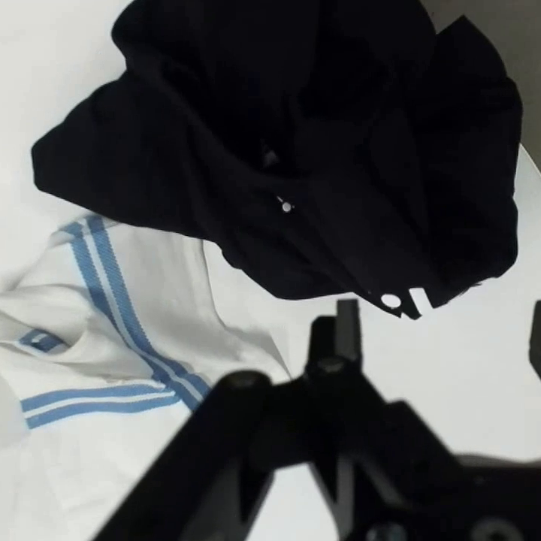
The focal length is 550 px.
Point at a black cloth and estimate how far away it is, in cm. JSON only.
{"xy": [299, 136], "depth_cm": 29.6}
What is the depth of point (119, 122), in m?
0.35
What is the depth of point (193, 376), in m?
0.44
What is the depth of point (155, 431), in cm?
44.2
